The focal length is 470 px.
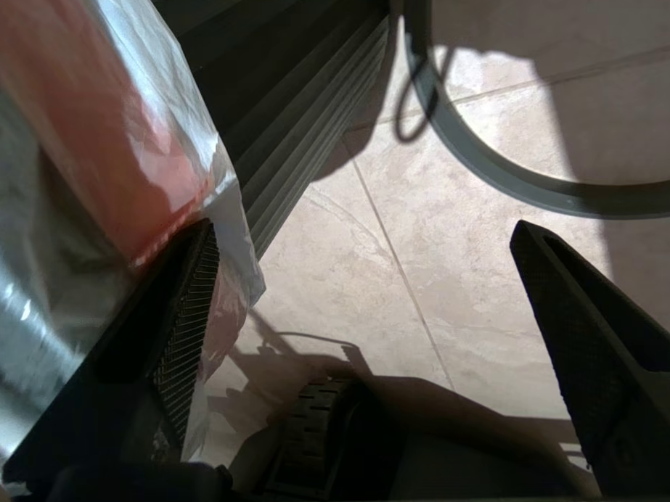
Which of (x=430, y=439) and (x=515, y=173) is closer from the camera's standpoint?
(x=515, y=173)

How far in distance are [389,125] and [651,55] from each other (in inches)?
6.49

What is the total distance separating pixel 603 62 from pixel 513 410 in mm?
394

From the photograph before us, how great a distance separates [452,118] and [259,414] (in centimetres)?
61.5

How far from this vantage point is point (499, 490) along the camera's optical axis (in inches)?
19.98

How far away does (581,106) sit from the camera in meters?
0.295

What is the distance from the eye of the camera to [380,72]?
329mm

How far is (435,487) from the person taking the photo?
1.617 ft

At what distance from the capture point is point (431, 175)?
0.367m

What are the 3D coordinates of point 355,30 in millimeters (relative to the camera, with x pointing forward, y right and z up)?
(259, 11, 122)

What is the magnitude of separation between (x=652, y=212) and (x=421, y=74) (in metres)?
0.180

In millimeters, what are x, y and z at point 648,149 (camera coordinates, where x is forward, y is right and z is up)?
(297, 199, 64)

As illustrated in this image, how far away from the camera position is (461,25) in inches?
11.36

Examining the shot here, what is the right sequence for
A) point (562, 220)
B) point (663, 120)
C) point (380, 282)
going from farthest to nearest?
point (380, 282) → point (562, 220) → point (663, 120)

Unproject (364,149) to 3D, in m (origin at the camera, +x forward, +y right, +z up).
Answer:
(0.371, 0.022, 0.081)

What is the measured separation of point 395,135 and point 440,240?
0.103 meters

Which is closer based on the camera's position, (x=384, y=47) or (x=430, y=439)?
(x=384, y=47)

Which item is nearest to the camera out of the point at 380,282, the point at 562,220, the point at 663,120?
the point at 663,120

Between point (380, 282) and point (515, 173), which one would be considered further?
point (380, 282)

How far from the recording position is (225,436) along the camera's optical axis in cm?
90.4

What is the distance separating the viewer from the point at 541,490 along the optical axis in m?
0.530

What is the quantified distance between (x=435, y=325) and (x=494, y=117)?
0.756 feet

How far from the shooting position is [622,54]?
268 mm
